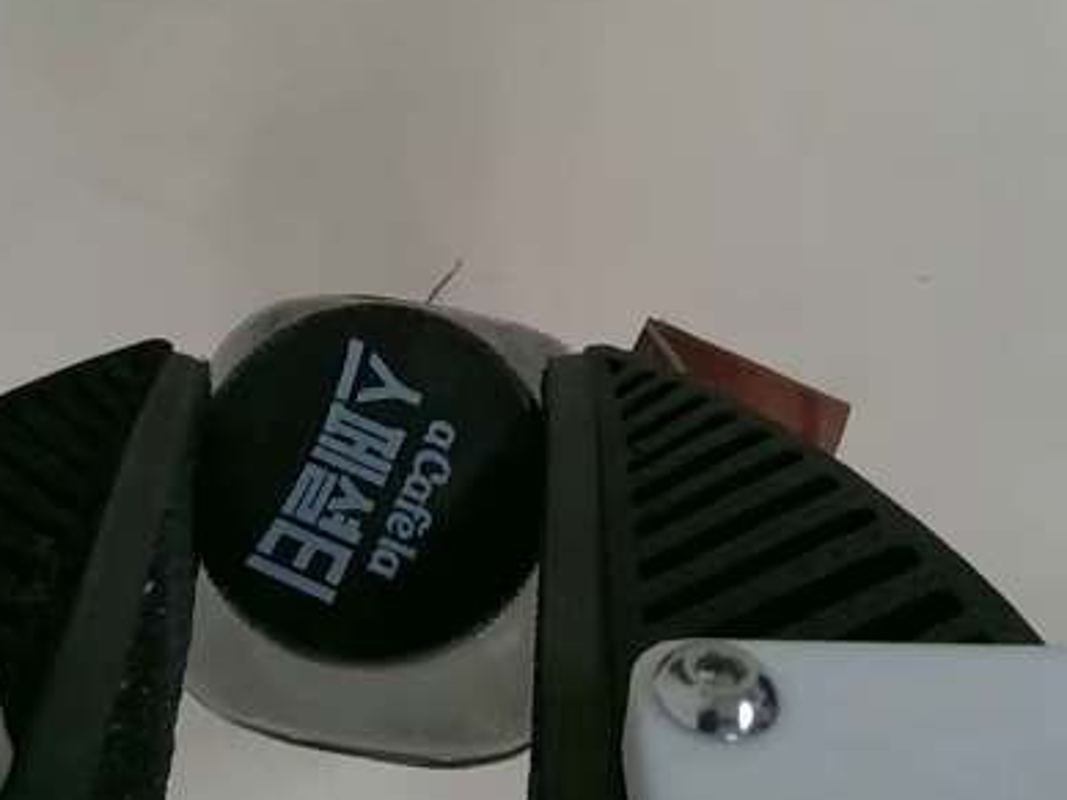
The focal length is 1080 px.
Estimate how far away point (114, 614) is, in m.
0.08
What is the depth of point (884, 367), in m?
0.29
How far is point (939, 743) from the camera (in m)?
0.06
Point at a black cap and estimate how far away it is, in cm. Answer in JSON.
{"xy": [369, 523], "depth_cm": 10.9}
